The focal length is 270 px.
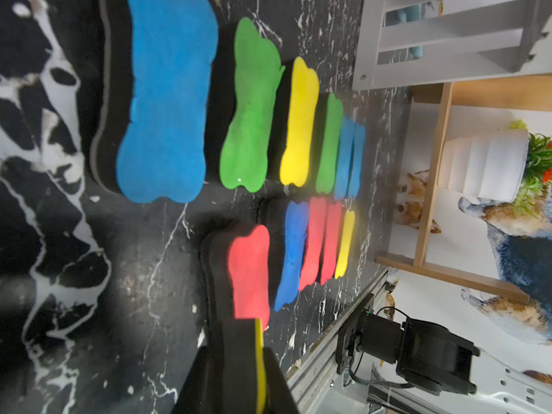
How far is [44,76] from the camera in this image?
0.231 ft

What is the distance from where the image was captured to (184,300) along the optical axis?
0.13 meters

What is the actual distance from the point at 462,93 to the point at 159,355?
2.318 ft

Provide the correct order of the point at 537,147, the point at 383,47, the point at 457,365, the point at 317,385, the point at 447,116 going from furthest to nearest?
the point at 447,116 > the point at 537,147 > the point at 457,365 > the point at 317,385 > the point at 383,47

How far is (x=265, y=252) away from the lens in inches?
6.29

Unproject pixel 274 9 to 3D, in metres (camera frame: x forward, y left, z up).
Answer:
(0.164, 0.002, 0.111)

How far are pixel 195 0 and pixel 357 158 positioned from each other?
23.1 cm

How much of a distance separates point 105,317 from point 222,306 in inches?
2.37

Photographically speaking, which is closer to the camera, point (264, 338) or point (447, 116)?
point (264, 338)

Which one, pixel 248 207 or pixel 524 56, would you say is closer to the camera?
pixel 248 207

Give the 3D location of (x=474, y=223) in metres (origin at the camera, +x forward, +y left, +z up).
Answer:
(0.681, -0.443, -0.037)

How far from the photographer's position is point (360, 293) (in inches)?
20.18

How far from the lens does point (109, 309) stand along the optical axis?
9.7 centimetres

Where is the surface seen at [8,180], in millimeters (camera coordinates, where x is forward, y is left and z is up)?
(66, 76, 7)

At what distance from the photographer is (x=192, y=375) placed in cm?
7.1

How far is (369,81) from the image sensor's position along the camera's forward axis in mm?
298

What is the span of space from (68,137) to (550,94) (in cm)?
71.5

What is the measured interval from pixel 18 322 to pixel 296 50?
8.09 inches

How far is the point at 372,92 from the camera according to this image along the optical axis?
38.3cm

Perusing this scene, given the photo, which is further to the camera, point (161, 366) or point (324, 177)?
point (324, 177)

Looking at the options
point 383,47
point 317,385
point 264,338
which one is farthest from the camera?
point 317,385

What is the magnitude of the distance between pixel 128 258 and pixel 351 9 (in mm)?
293

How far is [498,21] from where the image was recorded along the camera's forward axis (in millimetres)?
246
